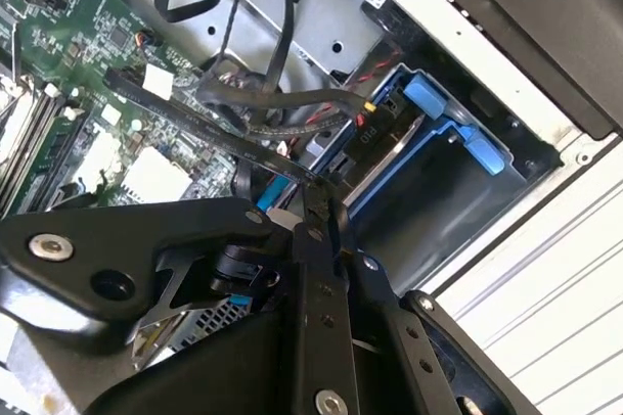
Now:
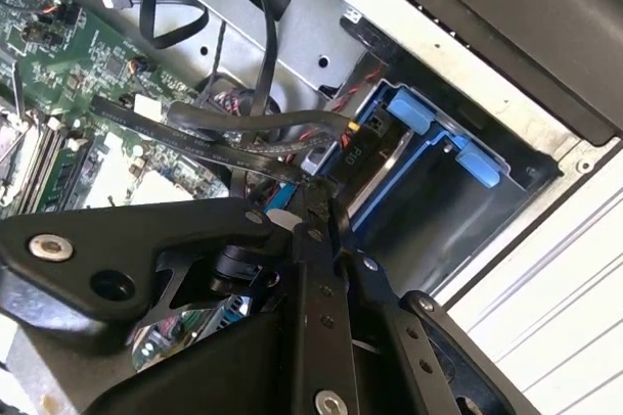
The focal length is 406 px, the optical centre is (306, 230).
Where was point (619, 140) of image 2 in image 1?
[616, 135]
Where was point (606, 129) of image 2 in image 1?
[605, 124]
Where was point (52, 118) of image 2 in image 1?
[50, 84]
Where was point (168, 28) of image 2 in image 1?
[178, 2]
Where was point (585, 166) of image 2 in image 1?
[584, 158]
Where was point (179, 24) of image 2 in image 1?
[190, 0]
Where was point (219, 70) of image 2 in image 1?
[226, 50]
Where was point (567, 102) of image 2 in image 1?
[573, 96]
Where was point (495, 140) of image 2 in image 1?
[502, 130]
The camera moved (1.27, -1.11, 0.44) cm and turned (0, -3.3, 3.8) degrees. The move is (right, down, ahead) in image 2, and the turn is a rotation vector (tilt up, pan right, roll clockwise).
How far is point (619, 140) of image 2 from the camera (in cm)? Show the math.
In image 1: (616, 135)
Lens distortion: small
With the camera's turn undone = (616, 135) rotated by (0, 3.3, -3.8) degrees = (647, 108)
Shift in y = 108 - 140 = -32 px
Pixels from centre = 108 - 230 = -122 px
Depth = (focal length * move down - pixels from centre * move ahead) / shift = (406 * (-1.11) - (-122) * 0.44) / (-32) = (-450.66 - (-53.68)) / (-32) = -396.98 / (-32) = 12.4 cm
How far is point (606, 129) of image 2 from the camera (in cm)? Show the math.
In image 1: (605, 124)
Lens distortion: small
With the camera's turn undone = (605, 124) rotated by (0, 3.3, -3.8) degrees = (634, 98)
Shift in y = 98 - 129 = -31 px
Pixels from centre = 98 - 230 = -132 px
Depth = (focal length * move down - pixels from centre * move ahead) / shift = (406 * (-1.11) - (-132) * 0.44) / (-31) = (-450.66 - (-58.08)) / (-31) = -392.58 / (-31) = 12.7 cm
